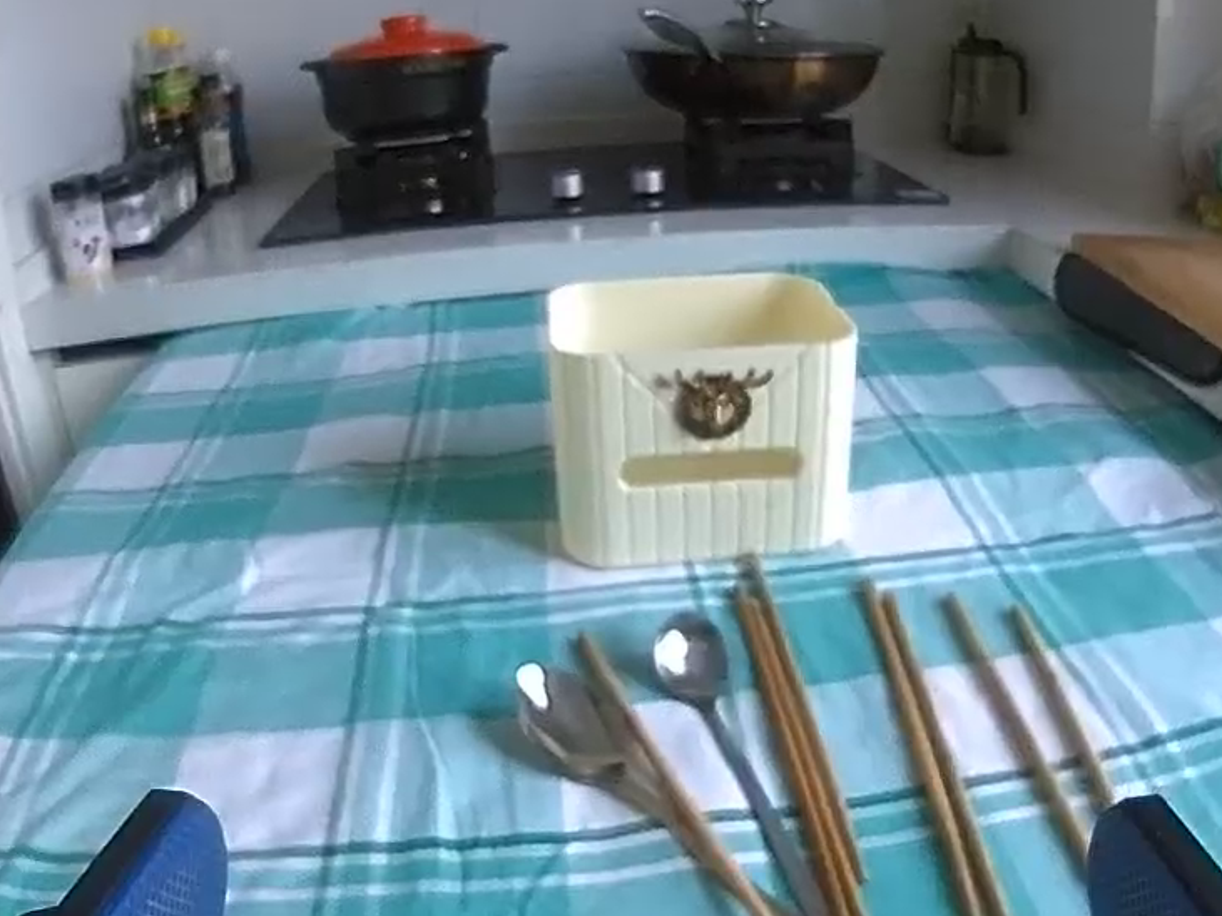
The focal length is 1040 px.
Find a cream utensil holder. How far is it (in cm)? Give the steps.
Location: (701, 402)
Opposite edges: (553, 427), (852, 410)
Apparent span = √((852 - 553)² + (427 - 410)²) = 299 px
True span ≈ 15.5 cm
Depth = focal length · true span / apparent span = 1040 · 15.5 / 299 = 53.9 cm
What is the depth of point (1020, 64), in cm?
130.8
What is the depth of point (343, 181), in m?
1.114
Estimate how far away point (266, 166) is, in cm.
139.2
